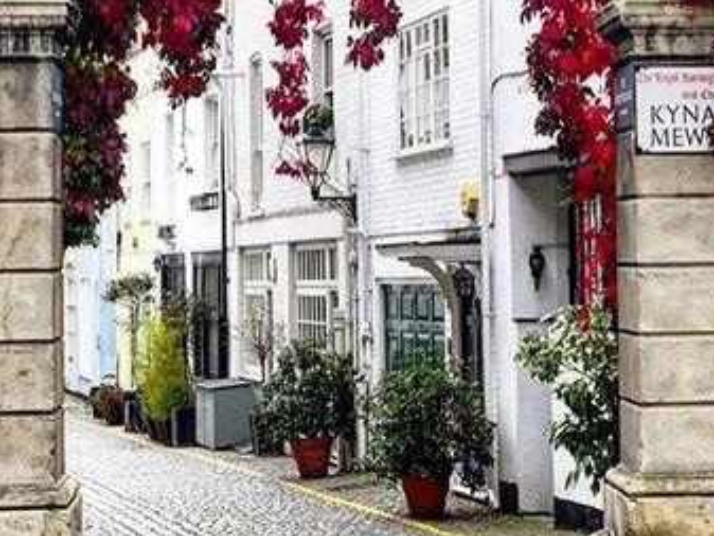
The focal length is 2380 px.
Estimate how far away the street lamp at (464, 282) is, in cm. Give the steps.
Edge pixels: (460, 265), (469, 301)
Real size ≈ 35.4 cm
Size in the image = √((469 - 460)² + (301 - 265)²) = 37 px
Distance from the camera = focal length × real size / size in the image = 2380 × 35.4 / 37 = 2277.1 cm
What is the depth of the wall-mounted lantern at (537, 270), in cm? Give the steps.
Edge pixels: (532, 246), (540, 287)
Real size ≈ 36.3 cm
Size in the image = √((540 - 532)² + (287 - 246)²) = 42 px
Distance from the camera = focal length × real size / size in the image = 2380 × 36.3 / 42 = 2057.0 cm
